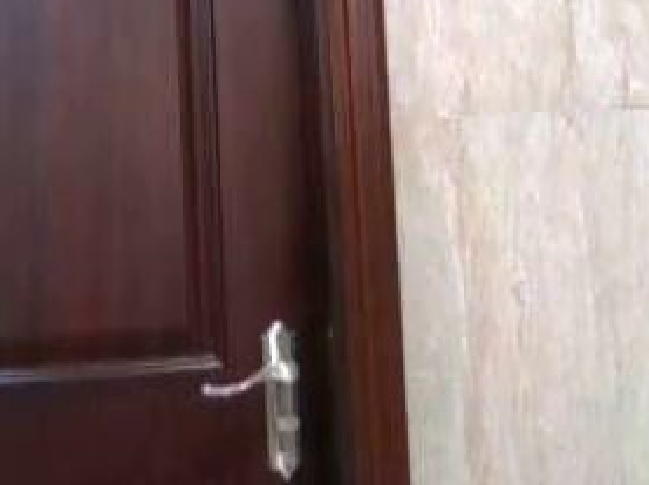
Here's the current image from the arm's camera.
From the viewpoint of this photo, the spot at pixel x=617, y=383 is 0.971 m away.
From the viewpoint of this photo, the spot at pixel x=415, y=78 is 0.955 m away.
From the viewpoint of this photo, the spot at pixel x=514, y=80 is 0.985 m away.
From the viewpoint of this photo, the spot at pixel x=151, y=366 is 0.934 m away.
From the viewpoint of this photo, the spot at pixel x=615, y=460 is 0.958 m away.
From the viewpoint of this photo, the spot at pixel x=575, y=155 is 0.992 m away.
